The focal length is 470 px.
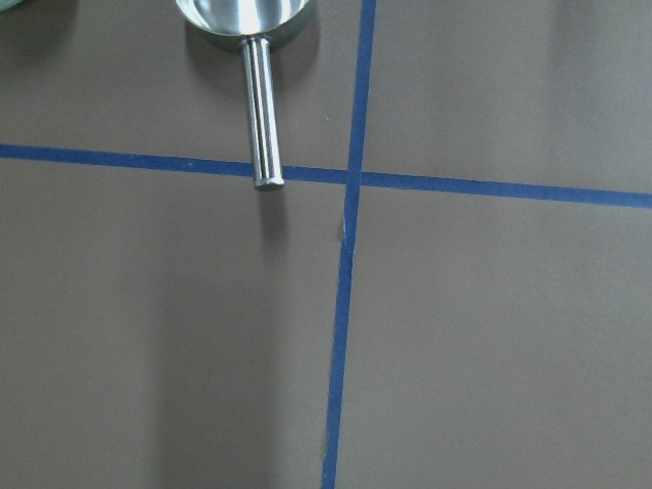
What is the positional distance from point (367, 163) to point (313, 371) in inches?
6.08

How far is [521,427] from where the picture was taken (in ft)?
1.103

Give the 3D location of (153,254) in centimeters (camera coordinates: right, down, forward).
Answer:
(-12.6, 0.8, 34.1)

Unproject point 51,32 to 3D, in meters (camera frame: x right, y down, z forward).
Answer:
(-0.201, -0.154, 0.342)

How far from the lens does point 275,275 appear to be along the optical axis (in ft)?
1.114

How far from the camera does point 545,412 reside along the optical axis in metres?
0.336

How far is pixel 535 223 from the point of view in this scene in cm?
33.6

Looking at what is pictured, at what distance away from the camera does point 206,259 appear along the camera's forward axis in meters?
0.341

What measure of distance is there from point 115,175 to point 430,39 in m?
0.247

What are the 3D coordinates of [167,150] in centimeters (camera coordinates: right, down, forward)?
(-11.6, -6.7, 34.1)

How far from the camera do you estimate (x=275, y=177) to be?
282mm

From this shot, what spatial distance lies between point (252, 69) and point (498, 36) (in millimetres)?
180

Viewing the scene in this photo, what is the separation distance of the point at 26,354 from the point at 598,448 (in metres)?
0.418

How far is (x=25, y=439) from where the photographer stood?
34.2cm

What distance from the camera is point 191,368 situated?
0.340m

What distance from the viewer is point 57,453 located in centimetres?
34.2

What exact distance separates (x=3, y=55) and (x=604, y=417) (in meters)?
0.508

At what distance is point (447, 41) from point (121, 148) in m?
0.247
